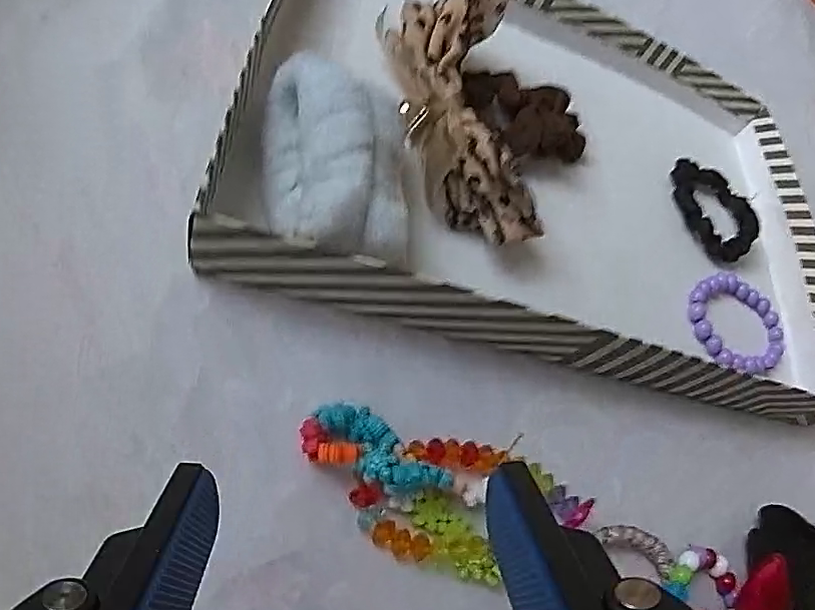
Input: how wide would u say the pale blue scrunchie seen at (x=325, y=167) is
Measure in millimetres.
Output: 52 millimetres
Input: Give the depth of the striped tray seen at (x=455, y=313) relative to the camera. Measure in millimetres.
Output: 209 millimetres
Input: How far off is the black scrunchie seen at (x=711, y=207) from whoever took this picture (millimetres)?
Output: 318 millimetres
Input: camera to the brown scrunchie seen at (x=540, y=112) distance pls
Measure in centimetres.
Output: 26.4 centimetres
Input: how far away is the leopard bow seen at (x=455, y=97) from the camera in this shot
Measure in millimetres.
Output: 260 millimetres
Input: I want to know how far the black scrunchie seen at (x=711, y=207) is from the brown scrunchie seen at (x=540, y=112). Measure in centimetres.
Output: 14.0 centimetres
